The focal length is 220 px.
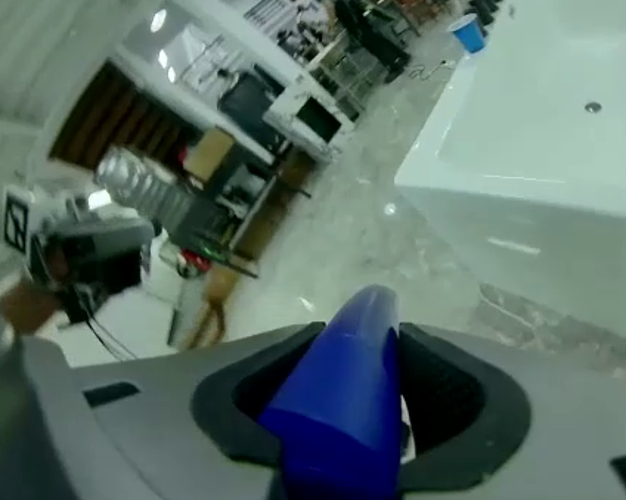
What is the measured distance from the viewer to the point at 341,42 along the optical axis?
1808mm

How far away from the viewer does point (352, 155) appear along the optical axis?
6.000ft

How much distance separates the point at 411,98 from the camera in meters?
1.498

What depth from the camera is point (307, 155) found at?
2402 millimetres

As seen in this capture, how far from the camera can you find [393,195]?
118.0 cm

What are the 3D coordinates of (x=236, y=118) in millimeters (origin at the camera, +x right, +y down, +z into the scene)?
(-920, -1442, 2265)

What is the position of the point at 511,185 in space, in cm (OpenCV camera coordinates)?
(22.3, -6.8, 18.2)

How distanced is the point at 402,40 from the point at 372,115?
1.944 meters

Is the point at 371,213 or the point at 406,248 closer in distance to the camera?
the point at 406,248

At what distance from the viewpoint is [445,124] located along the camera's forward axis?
0.307 meters

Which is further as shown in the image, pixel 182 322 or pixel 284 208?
pixel 182 322

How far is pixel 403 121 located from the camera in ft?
4.670

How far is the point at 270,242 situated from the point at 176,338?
2.050 m

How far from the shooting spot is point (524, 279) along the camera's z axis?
0.369 meters

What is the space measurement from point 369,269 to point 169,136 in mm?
3667

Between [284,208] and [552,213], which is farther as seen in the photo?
[284,208]

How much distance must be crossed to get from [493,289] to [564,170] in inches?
23.62
